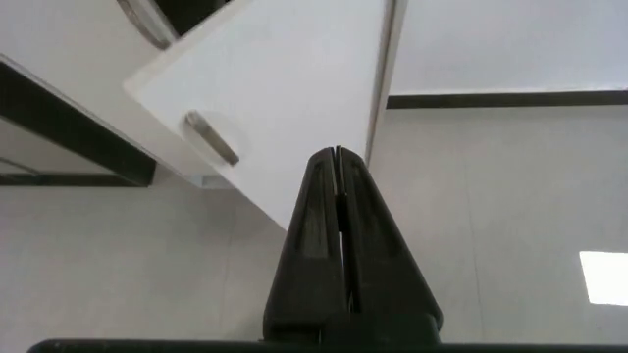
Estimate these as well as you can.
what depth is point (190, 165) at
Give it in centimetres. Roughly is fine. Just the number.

92

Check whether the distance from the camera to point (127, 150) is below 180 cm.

Yes.

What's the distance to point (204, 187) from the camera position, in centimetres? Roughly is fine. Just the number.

105

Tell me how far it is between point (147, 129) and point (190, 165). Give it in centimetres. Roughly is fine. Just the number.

21

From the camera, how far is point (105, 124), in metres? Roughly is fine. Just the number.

0.69

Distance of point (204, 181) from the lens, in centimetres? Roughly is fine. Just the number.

105

